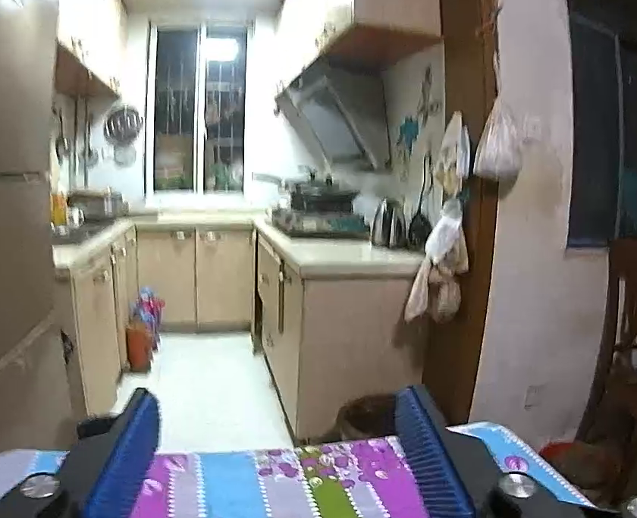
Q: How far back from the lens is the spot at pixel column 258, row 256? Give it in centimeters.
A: about 271.7 centimeters
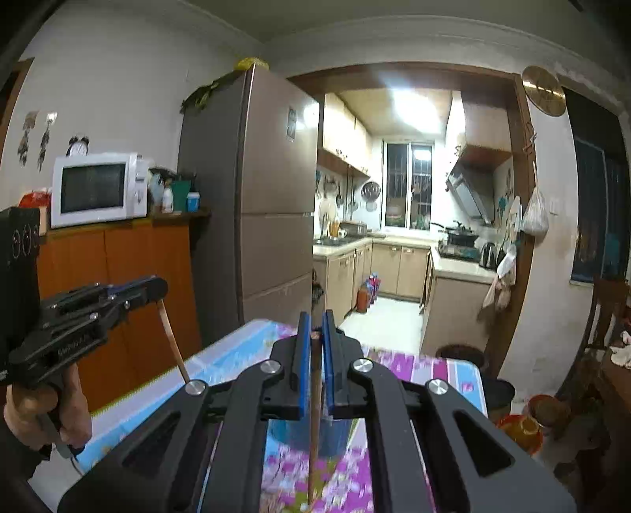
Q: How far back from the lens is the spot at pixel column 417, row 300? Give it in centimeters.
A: about 298.5 centimeters
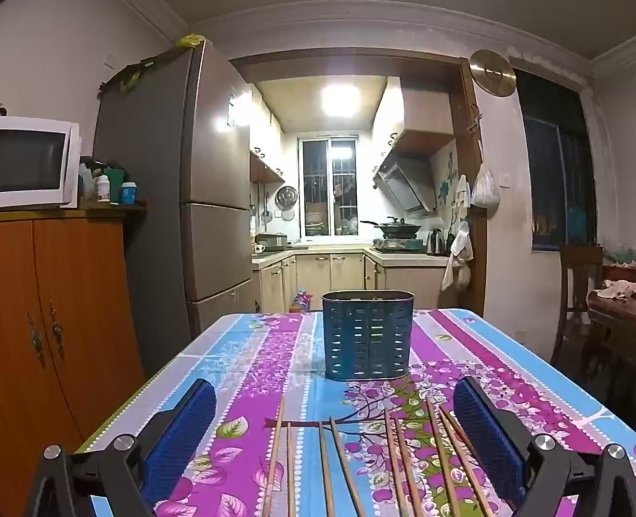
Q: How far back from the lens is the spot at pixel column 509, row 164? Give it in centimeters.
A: about 146.9 centimeters
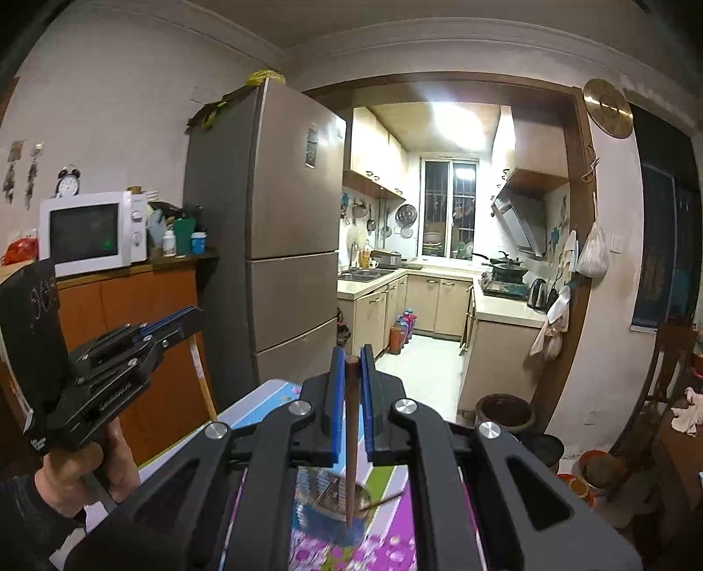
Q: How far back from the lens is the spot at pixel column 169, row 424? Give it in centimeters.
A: about 81.3 centimeters
